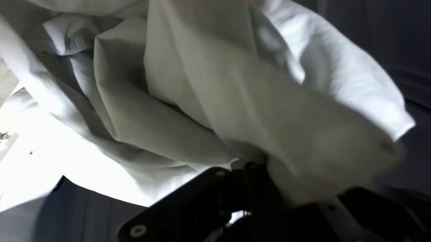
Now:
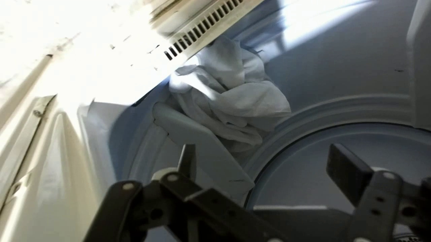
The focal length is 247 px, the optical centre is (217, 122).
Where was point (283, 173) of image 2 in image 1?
hidden
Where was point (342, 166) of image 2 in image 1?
on the gripper
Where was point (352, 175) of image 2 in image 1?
on the gripper
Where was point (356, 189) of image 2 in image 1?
on the gripper
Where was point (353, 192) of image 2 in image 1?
on the gripper
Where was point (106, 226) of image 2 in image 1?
on the gripper
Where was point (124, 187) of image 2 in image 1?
on the gripper
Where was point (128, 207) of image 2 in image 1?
on the gripper
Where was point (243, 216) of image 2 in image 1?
on the gripper
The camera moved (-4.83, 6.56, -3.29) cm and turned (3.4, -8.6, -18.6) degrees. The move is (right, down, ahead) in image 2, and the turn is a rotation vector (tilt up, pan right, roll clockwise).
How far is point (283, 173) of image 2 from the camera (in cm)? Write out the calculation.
In image 1: hidden, so can't triangulate
Depth ≈ 76.8 cm
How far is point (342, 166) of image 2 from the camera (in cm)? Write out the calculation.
In image 1: it moves with the camera, so can't triangulate
Depth ≈ 14.3 cm
